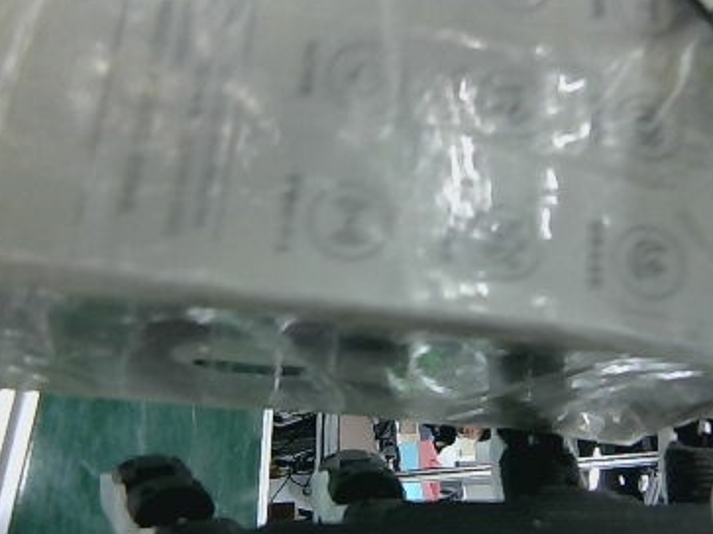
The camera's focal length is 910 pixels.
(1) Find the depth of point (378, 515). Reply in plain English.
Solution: The camera's distance to point (378, 515) comes out to 0.113m.
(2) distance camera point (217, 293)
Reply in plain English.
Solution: The camera's distance to point (217, 293) comes out to 0.103m.
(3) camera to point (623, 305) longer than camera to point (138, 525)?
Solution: no
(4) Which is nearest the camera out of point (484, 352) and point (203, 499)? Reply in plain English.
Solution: In this photo, of point (484, 352) and point (203, 499), the one closer to the camera is point (484, 352).
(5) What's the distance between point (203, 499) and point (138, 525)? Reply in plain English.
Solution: Point (203, 499) and point (138, 525) are 0.013m apart.
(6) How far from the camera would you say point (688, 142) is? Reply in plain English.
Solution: The camera's distance to point (688, 142) comes out to 0.113m.
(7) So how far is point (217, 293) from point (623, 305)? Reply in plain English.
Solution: The estimated distance from point (623, 305) to point (217, 293) is 0.047m.
